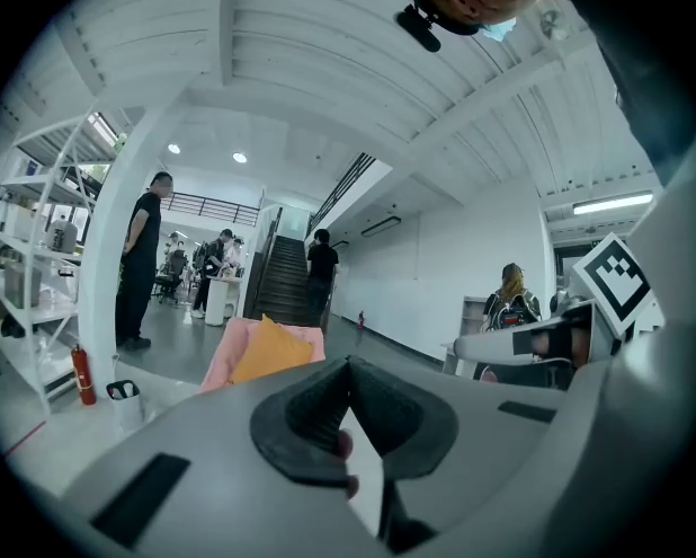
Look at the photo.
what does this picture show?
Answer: A wide fisheye view from a gripper looking out over a workshop-like room with people, a staircase and shelving.
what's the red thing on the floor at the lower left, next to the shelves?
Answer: It's a fire extinguisher.
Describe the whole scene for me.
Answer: It's a fisheye view of a bright, white-walled indoor workspace with a dark staircase leading up to a railed upper level. Several people are standing around, and there are white shelves on the left. Black gripper jaws fill the near foreground, with an orange cushion on something pink just beyond them.
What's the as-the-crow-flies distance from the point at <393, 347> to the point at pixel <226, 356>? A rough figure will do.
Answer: Approximately 2.9 meters.
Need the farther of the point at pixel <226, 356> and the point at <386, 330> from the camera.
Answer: The point at <386, 330> is the more distant one.
